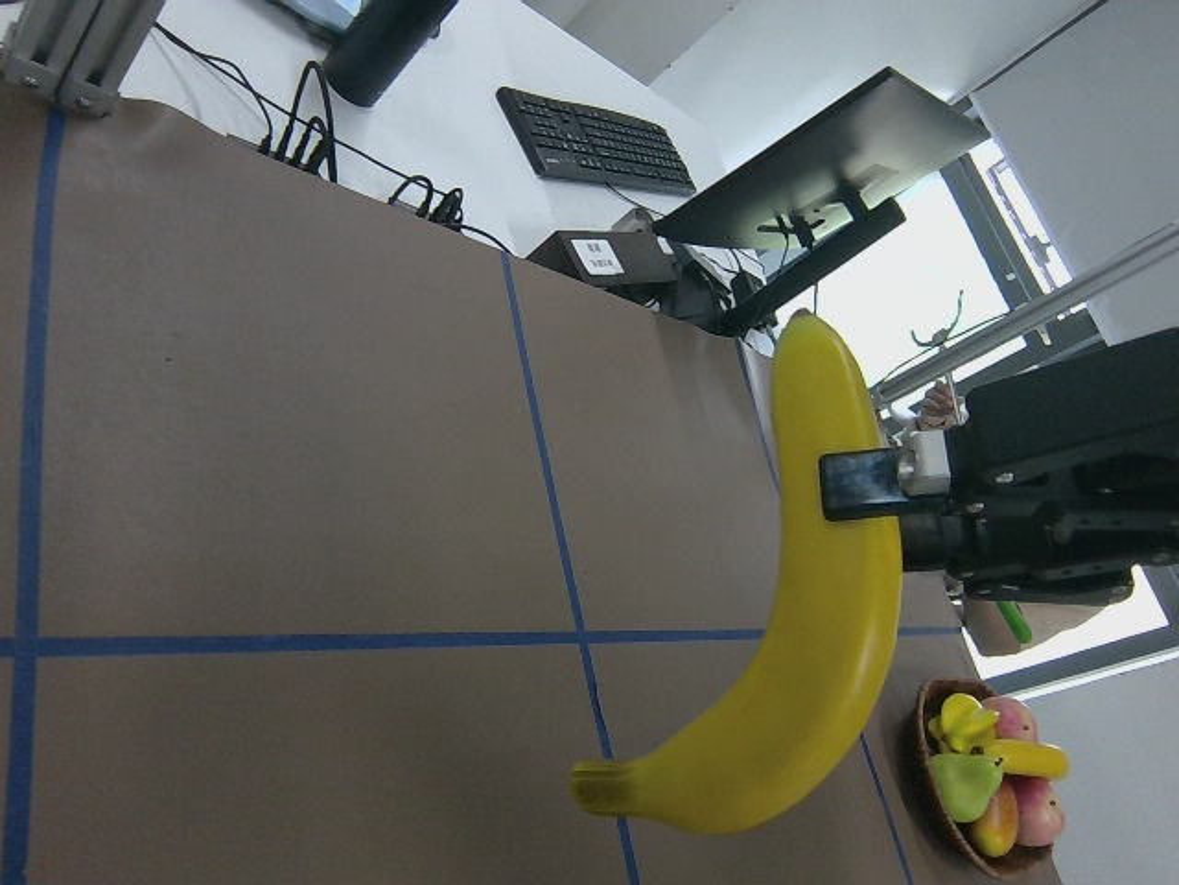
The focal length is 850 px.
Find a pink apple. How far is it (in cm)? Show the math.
Pixel: (1041, 812)
Endpoints: (1033, 777), (1043, 844)
Apparent size = √((1043 − 1033)² + (844 − 777)²) = 68 px
Physical size ≈ 7.6 cm
Distance from the camera = focal length × physical size ÷ apparent size = 850 × 7.6 ÷ 68 = 95.0 cm
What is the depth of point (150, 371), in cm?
53.5
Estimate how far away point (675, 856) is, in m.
0.667
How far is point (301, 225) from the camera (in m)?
0.681
